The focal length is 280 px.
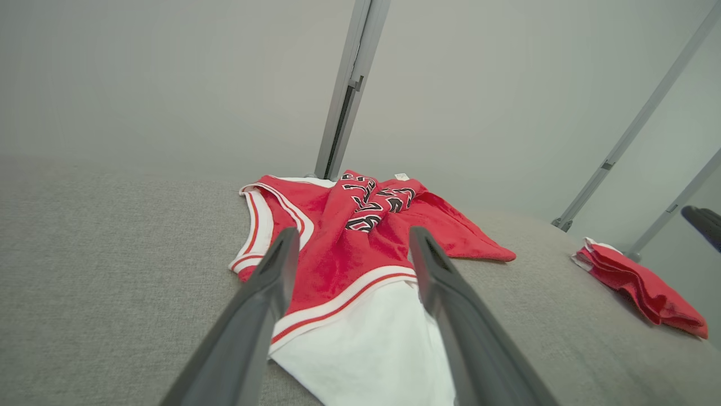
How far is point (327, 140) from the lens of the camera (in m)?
0.689

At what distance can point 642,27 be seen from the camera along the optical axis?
73.2 centimetres

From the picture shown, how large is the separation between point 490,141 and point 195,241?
0.829 m

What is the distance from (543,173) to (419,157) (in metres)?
0.507

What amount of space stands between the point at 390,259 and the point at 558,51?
833mm

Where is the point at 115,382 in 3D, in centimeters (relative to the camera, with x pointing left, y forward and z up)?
(12.8, 13.6, -8.7)

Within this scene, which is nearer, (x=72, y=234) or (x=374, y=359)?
(x=374, y=359)

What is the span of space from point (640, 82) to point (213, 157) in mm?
1294

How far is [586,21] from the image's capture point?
68.3 cm

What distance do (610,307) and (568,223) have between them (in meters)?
0.936

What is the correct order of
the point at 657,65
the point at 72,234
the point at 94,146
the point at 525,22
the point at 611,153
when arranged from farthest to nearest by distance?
the point at 611,153 → the point at 657,65 → the point at 525,22 → the point at 94,146 → the point at 72,234

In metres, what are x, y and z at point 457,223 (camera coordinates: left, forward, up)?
(-0.145, 0.414, -0.011)

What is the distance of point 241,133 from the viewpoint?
0.618 metres

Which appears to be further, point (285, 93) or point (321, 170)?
point (321, 170)

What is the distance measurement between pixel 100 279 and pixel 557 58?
3.320 feet

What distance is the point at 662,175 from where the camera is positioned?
41.39 inches

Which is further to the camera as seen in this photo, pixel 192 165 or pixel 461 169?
pixel 461 169

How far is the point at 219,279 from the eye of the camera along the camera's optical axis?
0.208 metres

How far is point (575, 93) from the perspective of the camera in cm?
80.3

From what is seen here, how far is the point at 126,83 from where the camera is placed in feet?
1.654

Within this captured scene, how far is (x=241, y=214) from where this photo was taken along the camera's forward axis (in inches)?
11.31

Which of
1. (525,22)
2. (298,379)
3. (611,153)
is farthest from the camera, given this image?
(611,153)

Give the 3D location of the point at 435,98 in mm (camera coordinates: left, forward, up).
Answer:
(-191, 700, 298)
